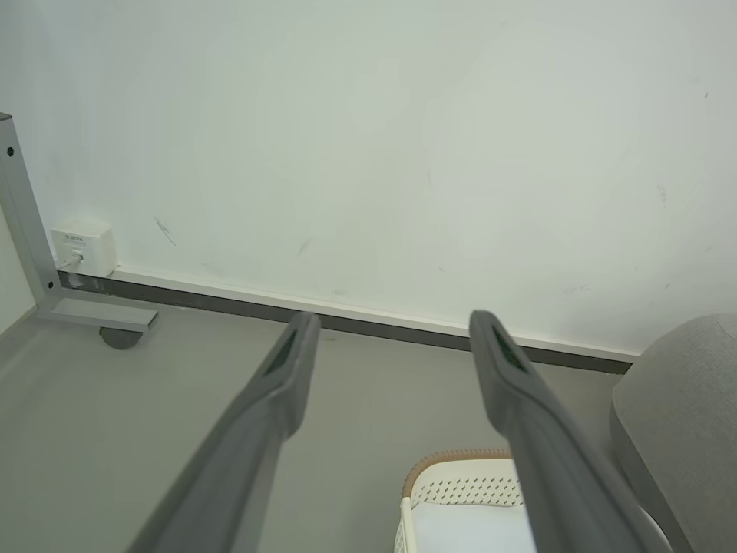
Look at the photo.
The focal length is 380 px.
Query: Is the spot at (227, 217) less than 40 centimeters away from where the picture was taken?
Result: nope
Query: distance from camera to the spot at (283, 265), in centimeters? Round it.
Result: 77 centimeters
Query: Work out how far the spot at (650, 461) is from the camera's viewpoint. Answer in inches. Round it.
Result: 21 inches
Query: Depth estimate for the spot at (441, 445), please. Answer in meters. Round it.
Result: 0.64 meters
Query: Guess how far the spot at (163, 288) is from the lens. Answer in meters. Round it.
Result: 0.79 meters
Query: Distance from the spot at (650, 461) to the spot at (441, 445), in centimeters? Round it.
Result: 33 centimeters
